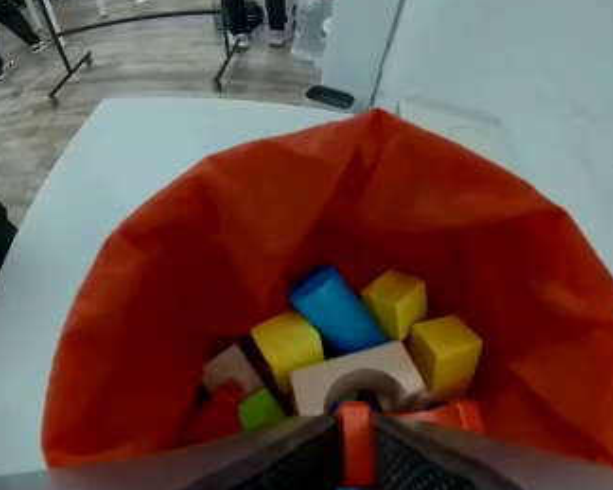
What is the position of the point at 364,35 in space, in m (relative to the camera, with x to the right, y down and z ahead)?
(0.226, -0.956, 1.138)

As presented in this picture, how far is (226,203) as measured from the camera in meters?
0.101

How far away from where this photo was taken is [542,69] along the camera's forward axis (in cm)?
22.1

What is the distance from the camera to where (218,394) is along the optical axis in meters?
0.144

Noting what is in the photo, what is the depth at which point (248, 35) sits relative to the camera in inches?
74.47

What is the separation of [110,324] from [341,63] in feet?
4.990

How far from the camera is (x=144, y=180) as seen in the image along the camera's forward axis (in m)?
0.320

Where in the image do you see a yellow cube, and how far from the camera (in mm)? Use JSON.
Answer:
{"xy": [443, 354], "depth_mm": 129}

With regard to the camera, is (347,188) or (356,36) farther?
(356,36)

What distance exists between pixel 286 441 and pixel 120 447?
8.7cm

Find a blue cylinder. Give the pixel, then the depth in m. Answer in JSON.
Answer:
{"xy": [339, 305], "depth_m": 0.146}

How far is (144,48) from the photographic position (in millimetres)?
1895

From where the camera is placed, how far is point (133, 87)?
163.3 centimetres

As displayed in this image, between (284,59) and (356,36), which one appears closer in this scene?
(356,36)

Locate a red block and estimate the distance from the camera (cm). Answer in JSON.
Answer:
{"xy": [356, 451], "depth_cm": 9.3}

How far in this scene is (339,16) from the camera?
3.586ft

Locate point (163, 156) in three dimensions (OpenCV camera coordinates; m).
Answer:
(-0.176, -0.110, 0.339)

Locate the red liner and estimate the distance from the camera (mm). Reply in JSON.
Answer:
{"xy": [545, 269], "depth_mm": 80}

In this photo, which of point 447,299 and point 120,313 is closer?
point 120,313

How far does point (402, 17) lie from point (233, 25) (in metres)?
1.255

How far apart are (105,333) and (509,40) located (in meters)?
0.488
